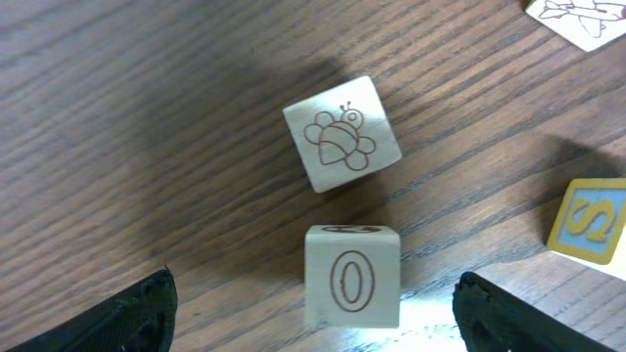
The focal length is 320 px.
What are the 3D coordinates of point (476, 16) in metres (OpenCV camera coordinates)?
(0.068, -0.068, 0.132)

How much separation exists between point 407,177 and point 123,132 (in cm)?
12.5

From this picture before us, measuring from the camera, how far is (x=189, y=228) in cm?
13.6

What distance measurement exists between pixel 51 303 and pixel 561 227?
21.5 centimetres

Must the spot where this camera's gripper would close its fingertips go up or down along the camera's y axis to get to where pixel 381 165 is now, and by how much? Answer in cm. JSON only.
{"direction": "up", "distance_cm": 3.7}

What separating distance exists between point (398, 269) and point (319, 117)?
5.3 centimetres

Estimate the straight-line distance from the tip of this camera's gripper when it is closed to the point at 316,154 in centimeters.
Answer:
4.2

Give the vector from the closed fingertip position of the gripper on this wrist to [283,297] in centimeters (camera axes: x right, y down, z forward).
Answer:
(-1.2, 1.7, 3.7)

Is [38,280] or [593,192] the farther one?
[38,280]

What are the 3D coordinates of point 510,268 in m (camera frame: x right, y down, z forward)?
(0.079, 0.037, 0.127)

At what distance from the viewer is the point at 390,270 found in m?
0.093

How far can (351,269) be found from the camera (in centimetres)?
9.4

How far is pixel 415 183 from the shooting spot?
0.430ft

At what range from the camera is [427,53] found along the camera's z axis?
0.437ft

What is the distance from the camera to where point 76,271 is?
0.453 feet

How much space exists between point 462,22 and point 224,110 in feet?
0.353

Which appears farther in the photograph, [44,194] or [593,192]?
[44,194]

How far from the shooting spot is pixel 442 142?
131 millimetres

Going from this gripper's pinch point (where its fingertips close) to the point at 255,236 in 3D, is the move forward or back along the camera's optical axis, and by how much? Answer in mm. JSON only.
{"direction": "forward", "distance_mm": 39}

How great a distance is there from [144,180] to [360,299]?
4.12 inches

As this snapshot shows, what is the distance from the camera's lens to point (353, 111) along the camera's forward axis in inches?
4.06

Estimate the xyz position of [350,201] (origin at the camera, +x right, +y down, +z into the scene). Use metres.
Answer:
(0.015, 0.010, 0.132)

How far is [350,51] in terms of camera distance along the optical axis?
0.443ft

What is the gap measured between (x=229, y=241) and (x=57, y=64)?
113 mm
